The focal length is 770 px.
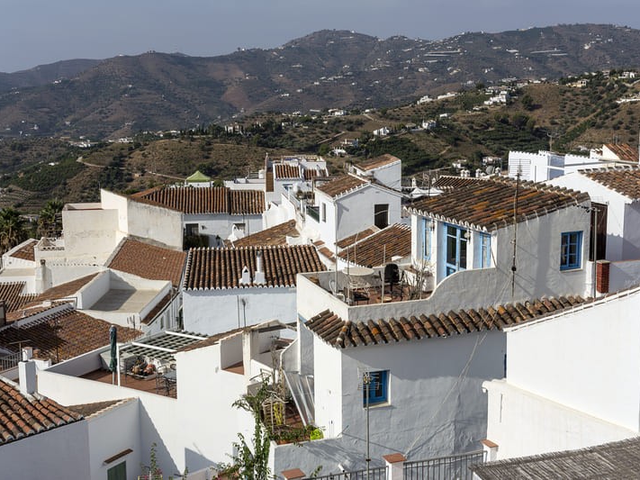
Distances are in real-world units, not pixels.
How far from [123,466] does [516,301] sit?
9.47m

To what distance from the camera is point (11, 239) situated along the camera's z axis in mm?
52579

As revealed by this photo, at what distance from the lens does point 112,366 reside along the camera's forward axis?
789 inches

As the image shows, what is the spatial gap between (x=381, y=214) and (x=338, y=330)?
13764 millimetres

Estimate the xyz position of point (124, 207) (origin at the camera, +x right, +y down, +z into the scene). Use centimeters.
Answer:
(-941, -156, 3736)

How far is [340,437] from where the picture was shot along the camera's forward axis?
44.2 ft

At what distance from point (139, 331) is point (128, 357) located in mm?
5693

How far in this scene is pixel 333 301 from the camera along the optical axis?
14.1 m

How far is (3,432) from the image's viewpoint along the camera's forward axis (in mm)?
13672

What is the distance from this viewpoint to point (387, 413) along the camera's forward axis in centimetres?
1369

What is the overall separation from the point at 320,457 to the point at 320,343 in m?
1.99

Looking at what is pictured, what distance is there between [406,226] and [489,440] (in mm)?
11579

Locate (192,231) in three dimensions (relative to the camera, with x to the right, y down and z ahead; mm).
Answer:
(-7165, -454, 43426)

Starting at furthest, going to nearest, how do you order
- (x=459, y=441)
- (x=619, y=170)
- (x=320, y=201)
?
(x=320, y=201), (x=619, y=170), (x=459, y=441)

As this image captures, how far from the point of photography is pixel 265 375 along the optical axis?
15.8m

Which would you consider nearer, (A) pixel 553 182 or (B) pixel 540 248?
(B) pixel 540 248

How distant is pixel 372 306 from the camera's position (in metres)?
13.6

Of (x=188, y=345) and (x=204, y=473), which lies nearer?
(x=204, y=473)

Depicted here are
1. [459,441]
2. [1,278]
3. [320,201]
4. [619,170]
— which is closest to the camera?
[459,441]

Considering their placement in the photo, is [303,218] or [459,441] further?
[303,218]

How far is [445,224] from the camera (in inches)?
622

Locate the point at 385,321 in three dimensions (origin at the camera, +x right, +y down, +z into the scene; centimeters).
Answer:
(117, 144, 1377)

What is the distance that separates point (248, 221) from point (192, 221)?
10.5 feet
